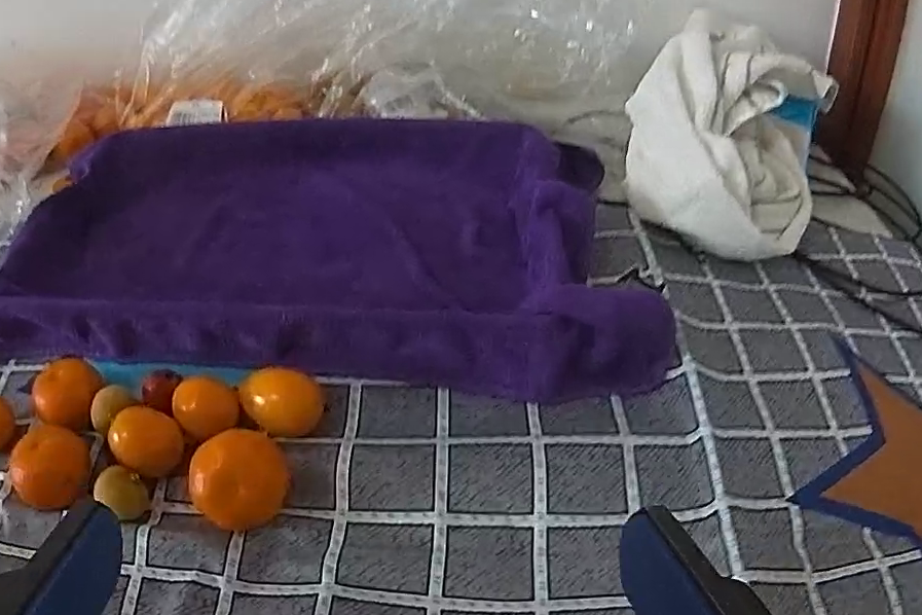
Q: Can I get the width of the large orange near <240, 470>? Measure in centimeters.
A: It's about 4.2 centimeters across.
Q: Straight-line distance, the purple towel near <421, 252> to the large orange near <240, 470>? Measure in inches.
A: approx 7.3 inches
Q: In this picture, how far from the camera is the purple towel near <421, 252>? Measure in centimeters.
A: About 37.5 centimeters.
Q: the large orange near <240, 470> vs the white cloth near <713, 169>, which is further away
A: The white cloth, by depth.
